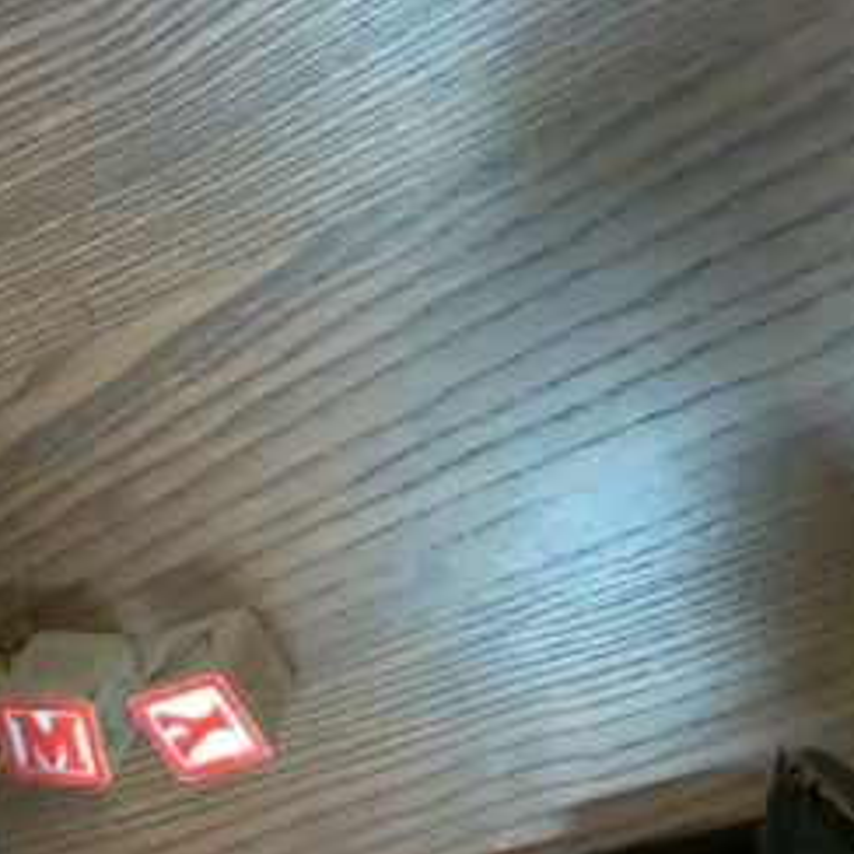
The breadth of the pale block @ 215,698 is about 4.2 cm.
